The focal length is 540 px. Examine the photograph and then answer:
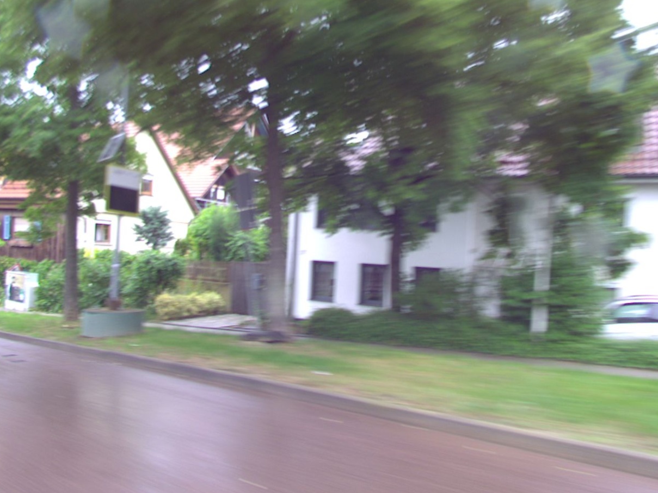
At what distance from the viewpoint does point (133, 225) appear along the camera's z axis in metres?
25.5

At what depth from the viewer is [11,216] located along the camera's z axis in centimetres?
2715

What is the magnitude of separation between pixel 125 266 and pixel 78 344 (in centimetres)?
1121

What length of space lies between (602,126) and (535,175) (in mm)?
5420

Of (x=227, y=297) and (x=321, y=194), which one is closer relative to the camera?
(x=321, y=194)

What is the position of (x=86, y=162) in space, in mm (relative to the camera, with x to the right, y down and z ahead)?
(-5667, -1903, 12800)

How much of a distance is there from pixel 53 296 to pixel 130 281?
18.1 ft

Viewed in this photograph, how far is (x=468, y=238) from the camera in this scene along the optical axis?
17.1 m

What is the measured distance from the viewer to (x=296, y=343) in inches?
348

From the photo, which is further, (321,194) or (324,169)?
(321,194)

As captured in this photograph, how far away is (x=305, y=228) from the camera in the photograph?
64.3ft

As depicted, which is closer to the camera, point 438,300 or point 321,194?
point 438,300

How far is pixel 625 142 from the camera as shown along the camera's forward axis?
31.9 ft

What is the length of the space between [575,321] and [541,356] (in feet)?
3.03

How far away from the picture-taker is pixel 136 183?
11625mm

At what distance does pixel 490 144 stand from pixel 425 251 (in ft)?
24.4

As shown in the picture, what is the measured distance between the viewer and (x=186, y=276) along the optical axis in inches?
875

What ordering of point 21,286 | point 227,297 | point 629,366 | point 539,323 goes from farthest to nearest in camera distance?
point 21,286
point 227,297
point 539,323
point 629,366

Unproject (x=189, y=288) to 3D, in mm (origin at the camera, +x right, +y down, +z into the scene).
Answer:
(-5631, 1650, 21869)

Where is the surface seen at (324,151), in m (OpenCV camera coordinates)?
(-0.12, -2.23, 13.25)

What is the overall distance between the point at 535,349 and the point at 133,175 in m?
8.98

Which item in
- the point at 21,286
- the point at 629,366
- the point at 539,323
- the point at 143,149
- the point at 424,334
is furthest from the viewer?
the point at 21,286

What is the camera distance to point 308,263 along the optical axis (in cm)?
1960
